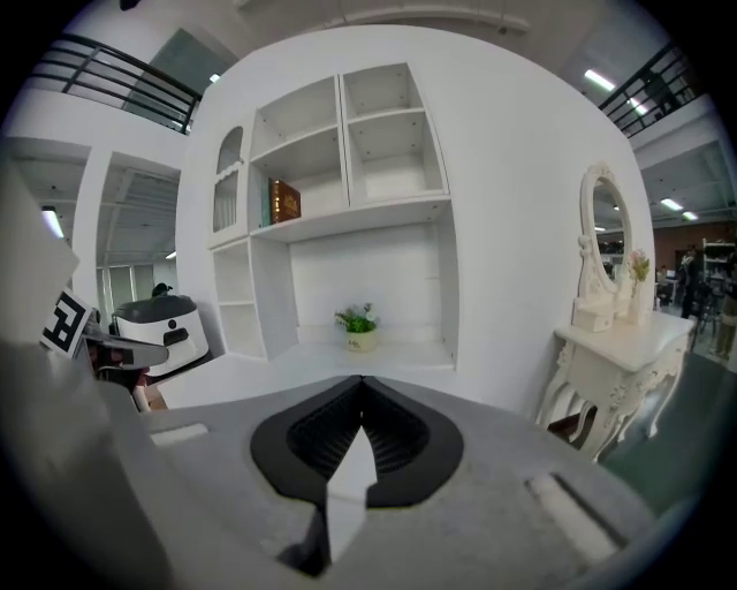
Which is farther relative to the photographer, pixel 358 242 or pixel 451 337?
pixel 358 242

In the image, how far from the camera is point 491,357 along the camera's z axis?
66.6 centimetres

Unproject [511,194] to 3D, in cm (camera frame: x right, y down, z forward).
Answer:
(61.2, -41.3, 54.4)

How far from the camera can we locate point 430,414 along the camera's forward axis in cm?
6.3

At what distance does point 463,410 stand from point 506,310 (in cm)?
79.5

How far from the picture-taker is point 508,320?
0.630 meters

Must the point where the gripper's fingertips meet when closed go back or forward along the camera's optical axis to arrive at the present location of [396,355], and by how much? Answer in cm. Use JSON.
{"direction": "forward", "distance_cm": 50.7}

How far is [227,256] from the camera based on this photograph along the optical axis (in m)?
0.713

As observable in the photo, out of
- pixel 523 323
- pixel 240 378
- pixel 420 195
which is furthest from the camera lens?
pixel 523 323

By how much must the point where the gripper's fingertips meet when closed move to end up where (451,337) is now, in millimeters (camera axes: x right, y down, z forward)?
(288, 90, 418)

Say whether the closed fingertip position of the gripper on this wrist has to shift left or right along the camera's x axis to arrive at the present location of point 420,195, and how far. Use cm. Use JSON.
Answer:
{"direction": "right", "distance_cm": 15.7}

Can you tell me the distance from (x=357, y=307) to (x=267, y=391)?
476 mm

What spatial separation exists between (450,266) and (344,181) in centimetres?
41.4

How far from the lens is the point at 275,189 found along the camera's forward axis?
0.609 m

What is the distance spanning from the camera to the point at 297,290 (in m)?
0.828

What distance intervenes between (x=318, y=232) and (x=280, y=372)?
556 millimetres

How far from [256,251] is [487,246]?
0.916 meters

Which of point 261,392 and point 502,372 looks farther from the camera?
point 502,372

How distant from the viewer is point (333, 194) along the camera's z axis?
715 mm

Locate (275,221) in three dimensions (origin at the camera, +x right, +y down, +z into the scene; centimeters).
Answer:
(-35.8, -28.5, 62.7)

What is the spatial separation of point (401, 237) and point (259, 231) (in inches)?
21.39

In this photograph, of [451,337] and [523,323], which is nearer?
[451,337]

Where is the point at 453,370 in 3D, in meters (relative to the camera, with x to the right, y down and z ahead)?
(0.274, 0.242, 0.486)

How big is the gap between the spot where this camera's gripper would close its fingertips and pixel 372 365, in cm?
50.4

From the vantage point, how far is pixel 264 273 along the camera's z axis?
0.644 m

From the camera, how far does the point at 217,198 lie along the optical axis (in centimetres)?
58.8

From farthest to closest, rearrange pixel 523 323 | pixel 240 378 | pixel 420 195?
1. pixel 523 323
2. pixel 240 378
3. pixel 420 195
